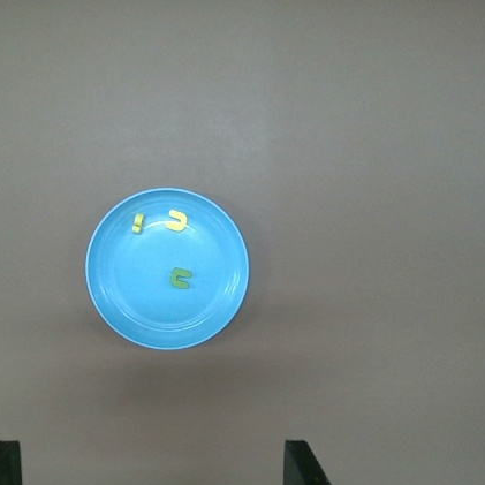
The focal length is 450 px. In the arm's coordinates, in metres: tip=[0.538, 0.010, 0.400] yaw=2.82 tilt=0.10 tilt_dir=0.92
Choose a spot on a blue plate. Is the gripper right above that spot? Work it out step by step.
Blue plate: pixel (167, 277)
Spot straight below the gripper: (184, 273)
Error right in the picture ≈ -0.020 m
Error up in the picture ≈ -0.003 m
Picture right, in the arm's axes = (cos(yaw), sin(yaw)) = (cos(2.82), sin(2.82)) = (-0.949, 0.316)
Picture up, in the arm's axes = (-sin(yaw), cos(yaw)) = (-0.316, -0.949)
Move = error right × picture right + error up × picture up = -0.020 × (-0.949, 0.316) + (-0.003) × (-0.316, -0.949) = (0.020, -0.003) m
Goal = tip + move = (0.538, 0.010) + (0.020, -0.003) = (0.558, 0.007) m
Distance to move = √(0.020² + (-0.003)²) = 0.02022 m
Lined up (within 0.02 m)? 0.02022 ≥ 0.02, so no
